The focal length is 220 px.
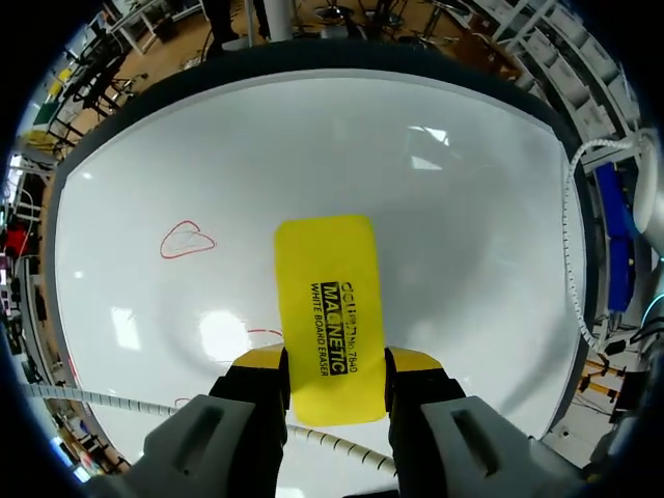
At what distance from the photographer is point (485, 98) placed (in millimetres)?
163

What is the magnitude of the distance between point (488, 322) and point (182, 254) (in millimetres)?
261

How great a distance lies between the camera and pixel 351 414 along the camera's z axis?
0.086m

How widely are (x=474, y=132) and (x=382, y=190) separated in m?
0.126

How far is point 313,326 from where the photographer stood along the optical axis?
0.093 m

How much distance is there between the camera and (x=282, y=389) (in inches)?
2.99

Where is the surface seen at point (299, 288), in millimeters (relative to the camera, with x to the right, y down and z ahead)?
(-17, 16, 96)

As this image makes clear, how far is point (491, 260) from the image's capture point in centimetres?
15.4

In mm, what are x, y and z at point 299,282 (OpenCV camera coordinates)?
(-17, 13, 96)

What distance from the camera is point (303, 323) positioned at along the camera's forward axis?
9.4cm

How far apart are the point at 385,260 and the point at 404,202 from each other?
0.045 metres

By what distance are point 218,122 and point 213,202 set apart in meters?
0.078

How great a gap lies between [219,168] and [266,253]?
0.081 meters

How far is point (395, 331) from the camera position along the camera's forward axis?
0.147 meters

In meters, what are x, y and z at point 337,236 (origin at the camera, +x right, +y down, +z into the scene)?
(0.000, -0.008, 0.099)

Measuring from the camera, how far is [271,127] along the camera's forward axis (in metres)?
0.149

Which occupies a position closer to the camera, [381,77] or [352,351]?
[352,351]

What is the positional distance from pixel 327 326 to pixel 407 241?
0.292 ft

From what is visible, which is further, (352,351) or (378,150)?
(378,150)

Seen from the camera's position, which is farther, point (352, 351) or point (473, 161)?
point (473, 161)

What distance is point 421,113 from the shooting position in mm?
157
